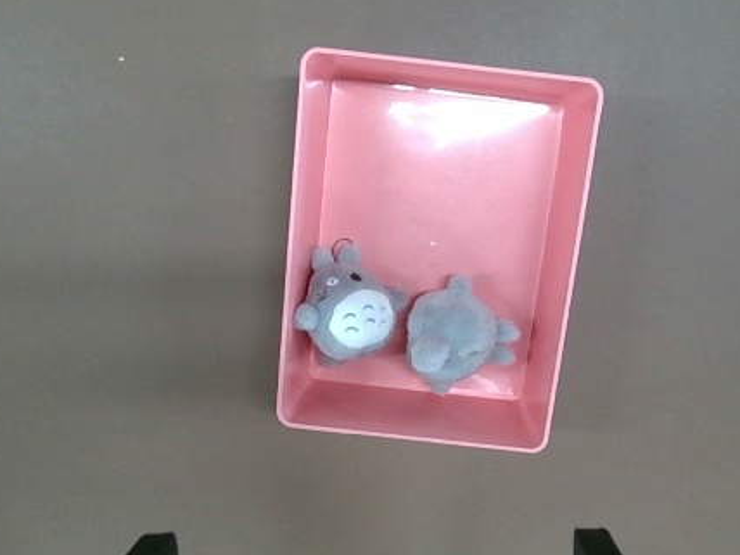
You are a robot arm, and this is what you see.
<question>Report the depth value at the spot at (296,313). Use cm. Round it.</question>
<answer>60</answer>
<question>Report the depth value at the spot at (728,510). Use cm. Round it.</question>
<answer>68</answer>
<question>Report the depth value at the pink bin located at (434,210). Use cm. Round it.</question>
<answer>65</answer>
<question>Report the depth value at the spot at (178,396). Use cm. Round it.</question>
<answer>71</answer>
<question>Report the depth value at the spot at (476,9). Use cm. Round it.</question>
<answer>61</answer>
<question>Report the depth value at the spot at (453,146). Use cm. Round it.</question>
<answer>64</answer>
